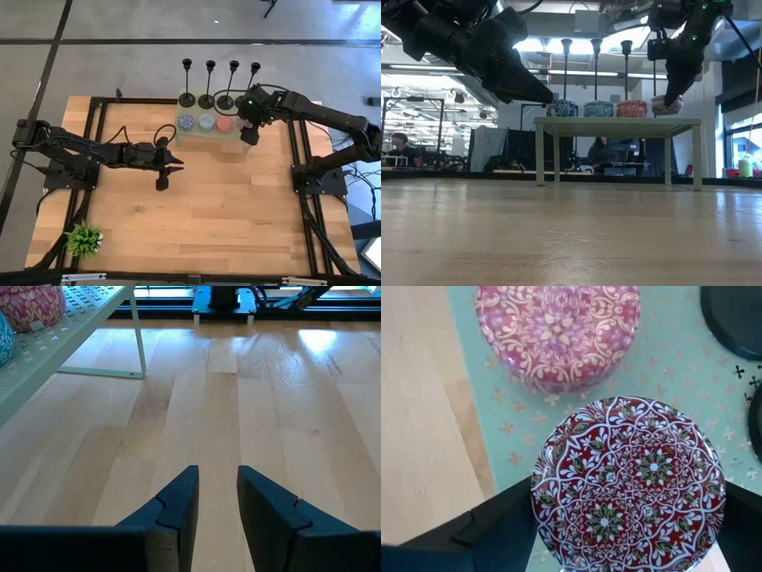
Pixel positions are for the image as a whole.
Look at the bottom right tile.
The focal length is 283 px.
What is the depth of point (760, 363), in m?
0.159
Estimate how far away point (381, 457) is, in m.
0.251
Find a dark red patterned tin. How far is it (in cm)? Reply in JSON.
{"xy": [629, 495], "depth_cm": 8.6}
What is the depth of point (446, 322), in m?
0.265
